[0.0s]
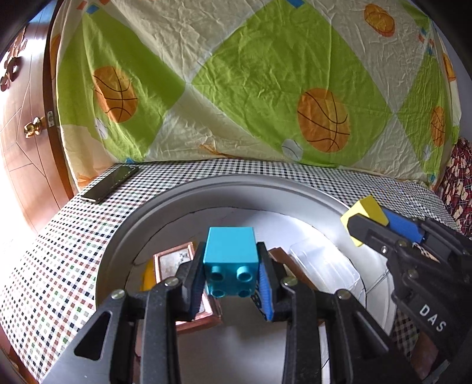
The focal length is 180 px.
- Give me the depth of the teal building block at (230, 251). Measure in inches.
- 4.1 inches
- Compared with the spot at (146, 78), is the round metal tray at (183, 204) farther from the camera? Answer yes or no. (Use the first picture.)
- no
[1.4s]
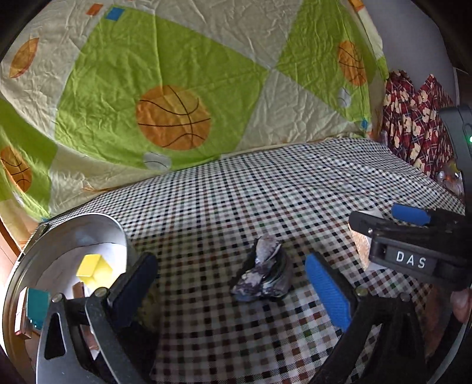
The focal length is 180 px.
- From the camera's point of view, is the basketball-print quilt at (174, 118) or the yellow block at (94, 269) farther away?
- the basketball-print quilt
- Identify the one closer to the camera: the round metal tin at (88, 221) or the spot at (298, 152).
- the round metal tin at (88, 221)
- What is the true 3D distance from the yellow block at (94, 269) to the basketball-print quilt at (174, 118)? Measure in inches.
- 12.5 inches
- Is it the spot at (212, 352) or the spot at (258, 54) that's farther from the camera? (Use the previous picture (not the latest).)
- the spot at (258, 54)
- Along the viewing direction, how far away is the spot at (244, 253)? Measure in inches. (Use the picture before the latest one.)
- 4.1 inches
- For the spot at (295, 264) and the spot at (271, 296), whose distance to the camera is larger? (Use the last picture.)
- the spot at (295, 264)
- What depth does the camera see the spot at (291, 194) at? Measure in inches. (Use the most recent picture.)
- 10.8 inches
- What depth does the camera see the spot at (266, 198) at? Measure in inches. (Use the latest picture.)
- 11.0 inches
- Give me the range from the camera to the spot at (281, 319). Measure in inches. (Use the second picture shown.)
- 5.0 inches
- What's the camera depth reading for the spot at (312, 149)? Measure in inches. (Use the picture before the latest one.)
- 15.9 inches
